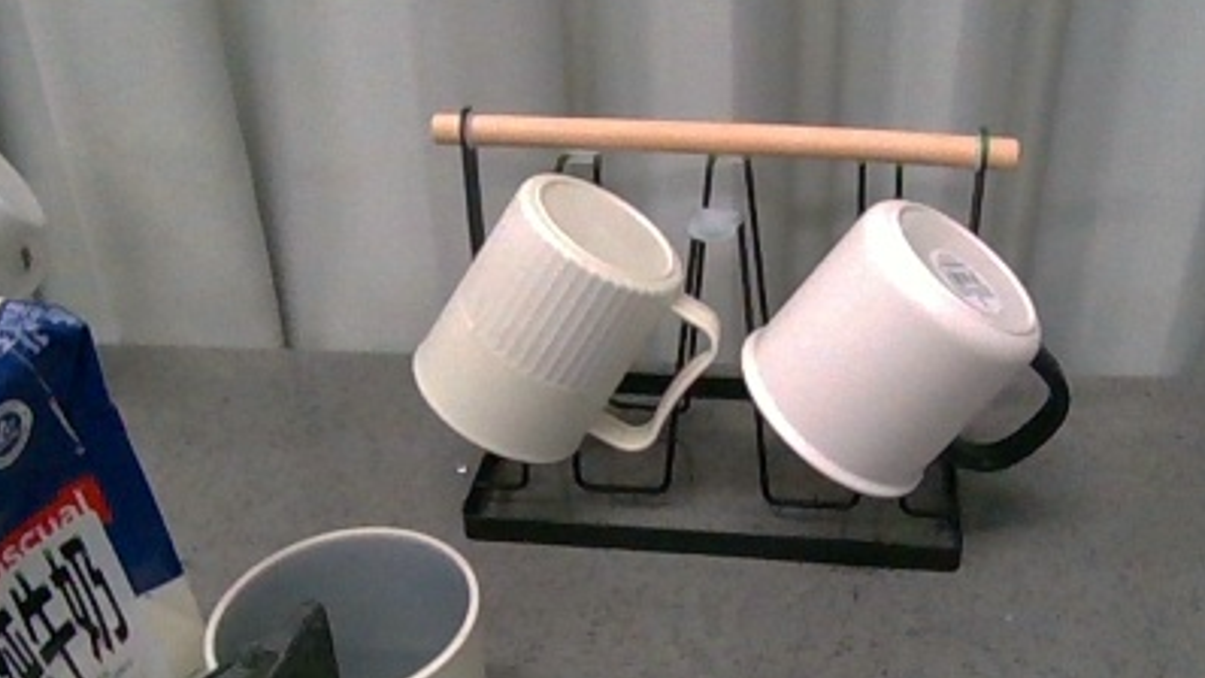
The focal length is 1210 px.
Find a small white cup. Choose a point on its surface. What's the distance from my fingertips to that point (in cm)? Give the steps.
Where the fingertips would meet: pixel (804, 633), depth ~ 10.0 cm
Small white cup: pixel (570, 286), depth ~ 46.2 cm
Forward = object depth - fingertip depth = 46.2 - 10.0 = 36.2 cm
Right of the fingertips ~ -6.1 cm
Down from the fingertips ~ -5.2 cm
Distance = sqrt(forward**2 + right**2 + down**2) = sqrt(36.2**2 + (-6.1)**2 + (-5.2)**2) = 37.1 cm
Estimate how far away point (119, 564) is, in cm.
31.6
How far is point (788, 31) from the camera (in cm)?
63.5
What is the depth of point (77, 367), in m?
0.290
